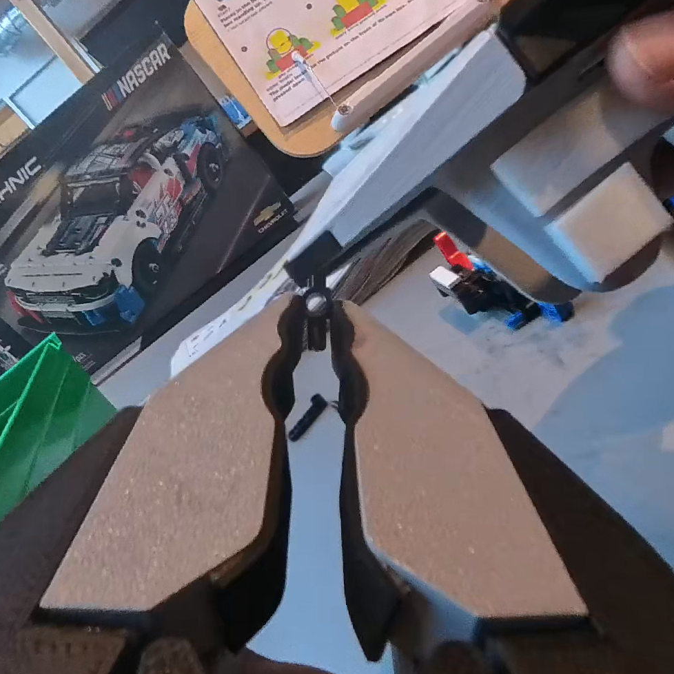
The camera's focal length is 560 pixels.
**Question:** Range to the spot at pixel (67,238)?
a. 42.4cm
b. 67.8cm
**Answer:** b

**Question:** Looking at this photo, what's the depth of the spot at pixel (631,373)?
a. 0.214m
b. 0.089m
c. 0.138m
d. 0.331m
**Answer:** a

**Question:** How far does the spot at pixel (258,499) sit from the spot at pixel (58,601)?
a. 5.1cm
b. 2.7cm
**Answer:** b

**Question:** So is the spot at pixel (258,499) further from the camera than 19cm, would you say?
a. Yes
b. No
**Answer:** b

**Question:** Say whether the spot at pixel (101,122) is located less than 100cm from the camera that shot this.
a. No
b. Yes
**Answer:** b

